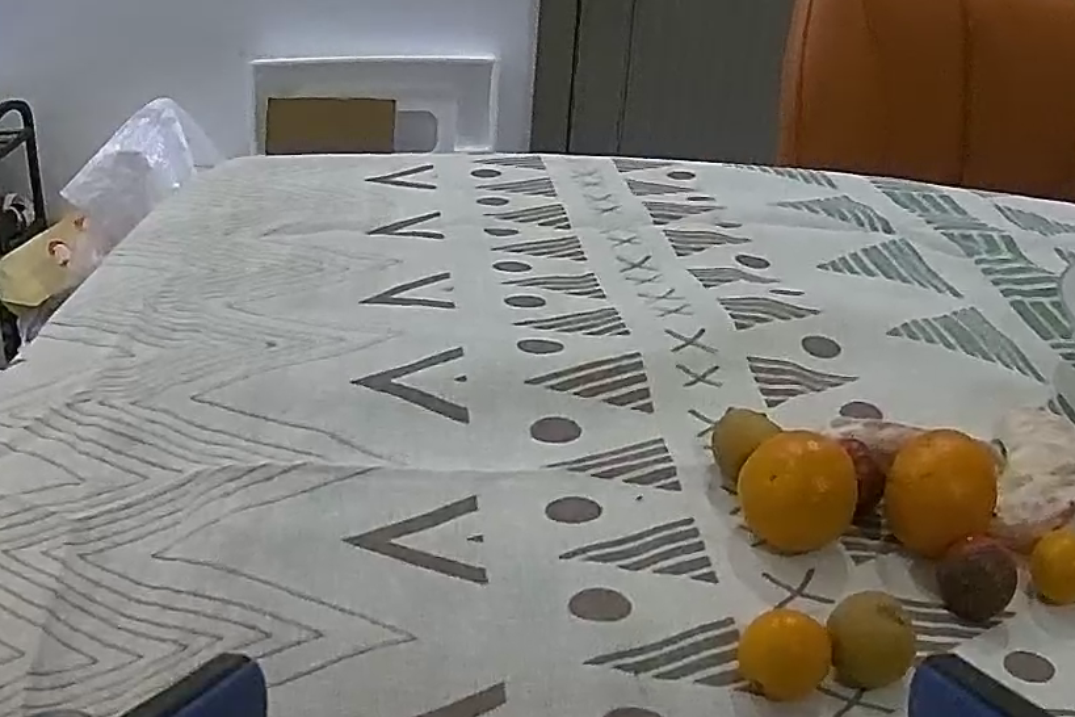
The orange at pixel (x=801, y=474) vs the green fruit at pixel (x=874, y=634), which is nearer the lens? green fruit
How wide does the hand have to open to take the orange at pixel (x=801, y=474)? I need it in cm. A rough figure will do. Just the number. 4
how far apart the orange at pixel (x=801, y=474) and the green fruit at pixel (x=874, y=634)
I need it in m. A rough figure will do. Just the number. 0.06
